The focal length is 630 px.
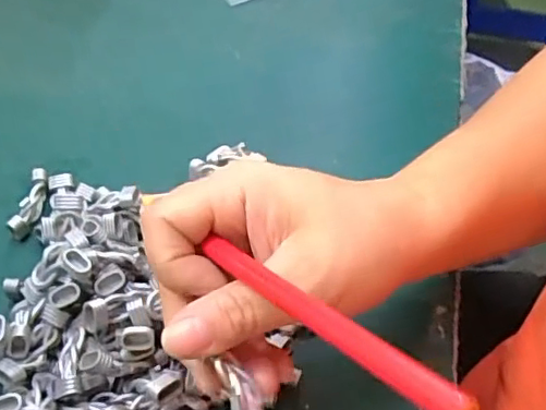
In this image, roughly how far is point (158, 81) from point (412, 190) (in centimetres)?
24.9

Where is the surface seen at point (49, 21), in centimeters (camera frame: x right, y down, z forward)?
(-17.1, -14.0, 48.3)

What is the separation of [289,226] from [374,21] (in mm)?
297

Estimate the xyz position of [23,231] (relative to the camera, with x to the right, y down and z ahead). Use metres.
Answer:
(-0.149, 0.016, 0.365)

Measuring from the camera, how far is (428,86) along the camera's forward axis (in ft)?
1.434

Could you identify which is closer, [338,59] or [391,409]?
[391,409]

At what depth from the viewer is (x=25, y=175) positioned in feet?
1.303

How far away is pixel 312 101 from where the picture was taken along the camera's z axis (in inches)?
17.18

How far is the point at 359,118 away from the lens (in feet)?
1.386

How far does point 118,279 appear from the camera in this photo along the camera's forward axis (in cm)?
30.2

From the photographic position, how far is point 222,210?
0.748 ft

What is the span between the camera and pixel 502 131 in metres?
0.293

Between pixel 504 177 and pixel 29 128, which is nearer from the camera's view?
pixel 504 177

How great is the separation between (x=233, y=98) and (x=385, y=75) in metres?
0.106

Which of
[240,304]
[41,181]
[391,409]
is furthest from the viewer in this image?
[41,181]

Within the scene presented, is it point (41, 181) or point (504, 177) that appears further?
point (41, 181)

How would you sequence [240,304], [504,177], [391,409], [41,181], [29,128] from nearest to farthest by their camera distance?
[240,304] → [504,177] → [391,409] → [41,181] → [29,128]

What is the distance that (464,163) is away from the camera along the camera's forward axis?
0.901ft

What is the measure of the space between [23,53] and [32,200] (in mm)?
154

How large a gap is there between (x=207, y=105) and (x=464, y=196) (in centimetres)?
21.9

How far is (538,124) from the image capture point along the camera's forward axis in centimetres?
29.4

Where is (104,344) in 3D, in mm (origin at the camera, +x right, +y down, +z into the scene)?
(-84, 69, 304)

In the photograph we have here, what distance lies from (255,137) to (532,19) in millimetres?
1150
